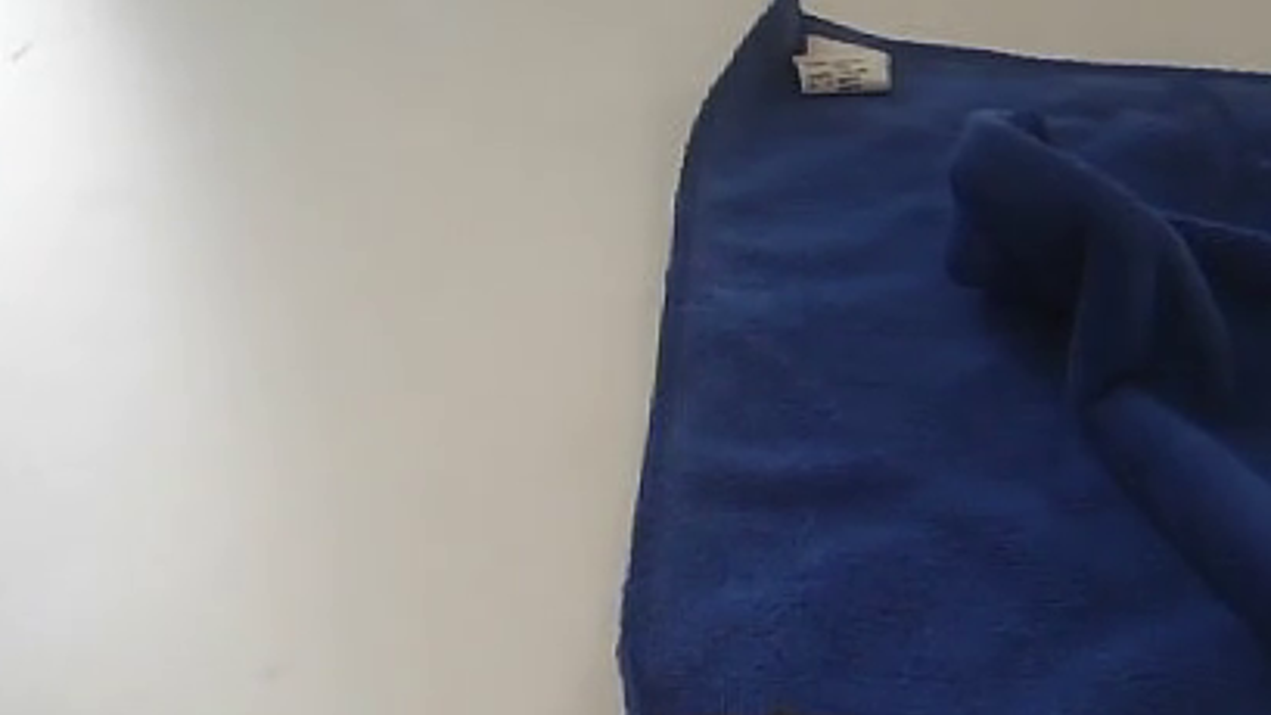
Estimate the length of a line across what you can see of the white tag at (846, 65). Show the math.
True size ≈ 2.6 cm
Edges: (797, 65), (890, 65)
Apparent size = 890 − 797 = 93 px
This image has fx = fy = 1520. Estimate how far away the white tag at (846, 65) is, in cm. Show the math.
Depth = focal length × true size ÷ apparent size = 1520 × 2.6 ÷ 93 = 42.5 cm
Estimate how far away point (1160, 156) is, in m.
0.401
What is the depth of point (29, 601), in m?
0.281
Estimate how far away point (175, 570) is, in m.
0.288
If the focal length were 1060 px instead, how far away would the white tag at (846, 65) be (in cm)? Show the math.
Depth = focal length × true size ÷ apparent size = 1060 × 2.6 ÷ 93 = 29.6 cm
